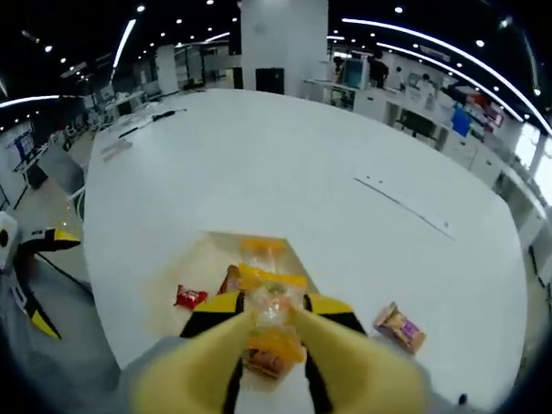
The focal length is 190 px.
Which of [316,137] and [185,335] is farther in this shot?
[316,137]

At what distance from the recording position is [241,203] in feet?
1.16

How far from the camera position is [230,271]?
23.5cm

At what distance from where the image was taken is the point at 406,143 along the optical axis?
63.0 centimetres

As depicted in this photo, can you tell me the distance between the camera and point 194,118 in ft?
2.55

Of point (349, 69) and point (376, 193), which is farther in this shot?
point (349, 69)

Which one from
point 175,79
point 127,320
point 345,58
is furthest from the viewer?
point 175,79

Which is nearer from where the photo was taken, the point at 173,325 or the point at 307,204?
the point at 173,325

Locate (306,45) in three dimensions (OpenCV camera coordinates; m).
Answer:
(0.475, -2.469, 2.132)

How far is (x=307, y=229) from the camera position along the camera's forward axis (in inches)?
12.15

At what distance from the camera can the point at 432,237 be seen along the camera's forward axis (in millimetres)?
291

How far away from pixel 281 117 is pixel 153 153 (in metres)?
0.51

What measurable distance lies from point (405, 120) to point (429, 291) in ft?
10.32

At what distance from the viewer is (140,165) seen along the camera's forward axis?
1.538 ft

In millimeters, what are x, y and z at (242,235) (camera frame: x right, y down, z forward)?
(-45, 38, 256)

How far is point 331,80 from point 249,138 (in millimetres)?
2255

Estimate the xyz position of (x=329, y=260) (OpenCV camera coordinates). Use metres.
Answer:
(0.078, 0.079, 0.266)

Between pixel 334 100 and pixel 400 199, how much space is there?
3.56m

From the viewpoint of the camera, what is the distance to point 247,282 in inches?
8.44

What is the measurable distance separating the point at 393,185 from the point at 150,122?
1139mm

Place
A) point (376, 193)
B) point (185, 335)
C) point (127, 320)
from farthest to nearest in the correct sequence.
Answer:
point (376, 193) → point (127, 320) → point (185, 335)

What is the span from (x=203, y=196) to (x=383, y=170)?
1.477 feet

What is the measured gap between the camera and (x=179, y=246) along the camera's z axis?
27.8 centimetres
